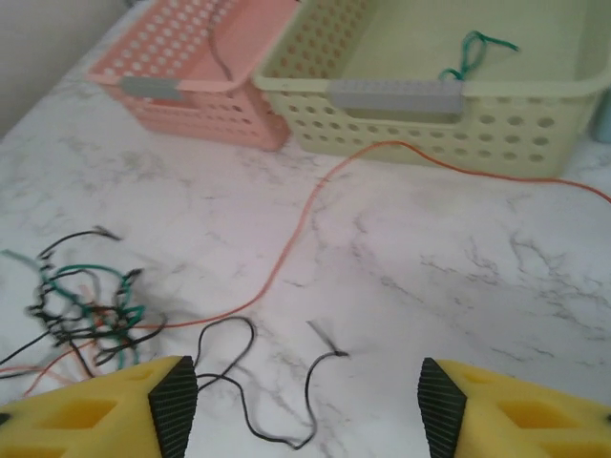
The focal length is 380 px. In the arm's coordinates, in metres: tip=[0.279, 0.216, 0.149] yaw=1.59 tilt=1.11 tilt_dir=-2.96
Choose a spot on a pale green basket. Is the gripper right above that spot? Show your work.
Pale green basket: at (529, 100)
Where the gripper would land: (390, 441)
Gap right in the picture ≈ 0.101 m
Gap up in the picture ≈ 0.139 m
Picture right, in the arm's axes = (cos(yaw), sin(yaw)) = (cos(1.59), sin(1.59)) = (-0.019, 1.000)
Picture up, in the arm's axes = (-sin(yaw), cos(yaw)) = (-1.000, -0.019)
Move = gap right × picture right + gap up × picture up = 0.101 × (-0.019, 1.000) + 0.139 × (-1.000, -0.019) = (-0.141, 0.098) m
Target = tip + move = (0.279, 0.216) + (-0.141, 0.098) = (0.138, 0.314) m
Length of the move = √((-0.141)² + 0.098²) = 0.172 m
Lined up (within 0.02 m)? 0.172 ≥ 0.02, so no
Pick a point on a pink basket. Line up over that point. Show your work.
Pink basket: at (135, 69)
Where the gripper would land: (390, 441)
Gap right in the picture ≈ -0.220 m
Gap up in the picture ≈ 0.358 m
Picture right, in the arm's axes = (cos(yaw), sin(yaw)) = (cos(1.59), sin(1.59)) = (-0.019, 1.000)
Picture up, in the arm's axes = (-sin(yaw), cos(yaw)) = (-1.000, -0.019)
Move = gap right × picture right + gap up × picture up = -0.220 × (-0.019, 1.000) + 0.358 × (-1.000, -0.019) = (-0.354, -0.227) m
Target = tip + move = (0.279, 0.216) + (-0.354, -0.227) = (-0.075, -0.011) m
Length of the move = √((-0.354)² + (-0.227)²) = 0.421 m
Lined up before moving (within 0.02 m)? 0.421 ≥ 0.02, so no
